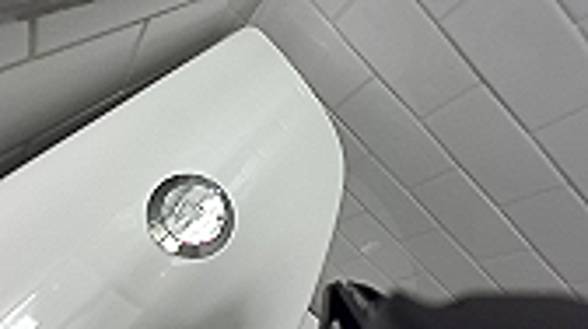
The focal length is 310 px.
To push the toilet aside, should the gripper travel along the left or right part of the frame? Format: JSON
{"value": "left"}
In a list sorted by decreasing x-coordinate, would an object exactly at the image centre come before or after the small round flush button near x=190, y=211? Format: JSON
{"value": "before"}
